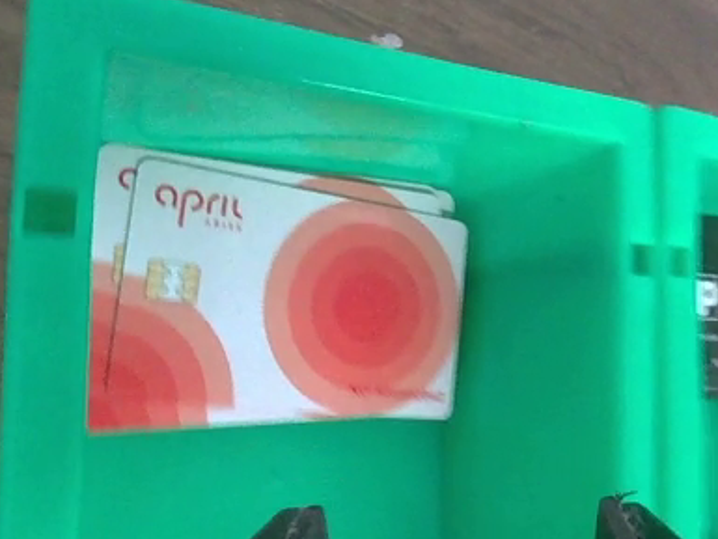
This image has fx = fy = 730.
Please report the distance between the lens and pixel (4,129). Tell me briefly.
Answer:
Roughly 18.0 cm from the viewpoint.
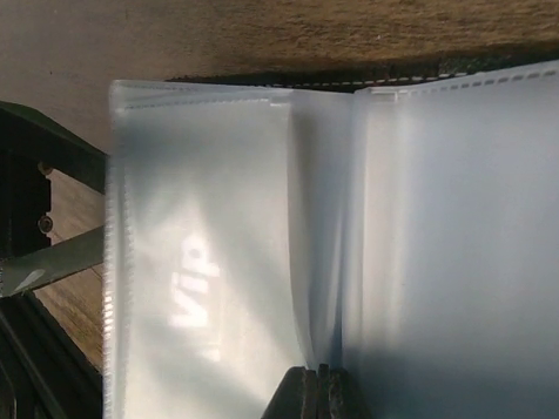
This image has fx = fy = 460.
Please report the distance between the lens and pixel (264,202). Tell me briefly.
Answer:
Roughly 10.1 cm from the viewpoint.
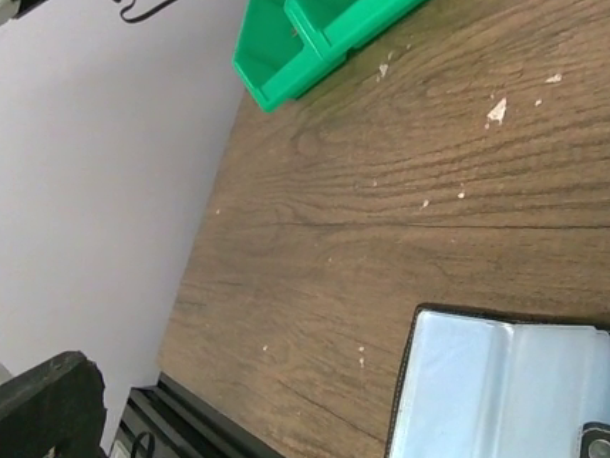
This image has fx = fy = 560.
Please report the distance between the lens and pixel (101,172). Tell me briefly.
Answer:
Roughly 76.2 cm from the viewpoint.
